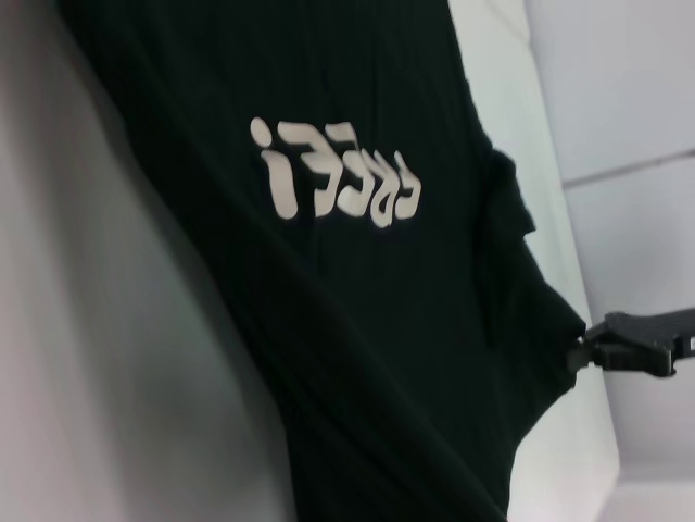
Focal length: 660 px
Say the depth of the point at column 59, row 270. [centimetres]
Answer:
19.4
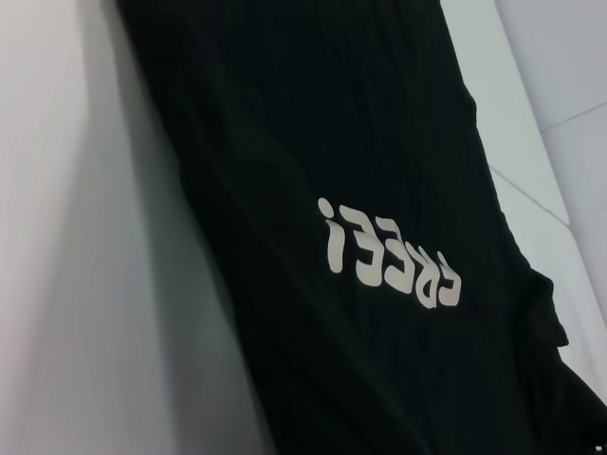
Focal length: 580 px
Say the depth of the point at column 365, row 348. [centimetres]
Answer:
31.8
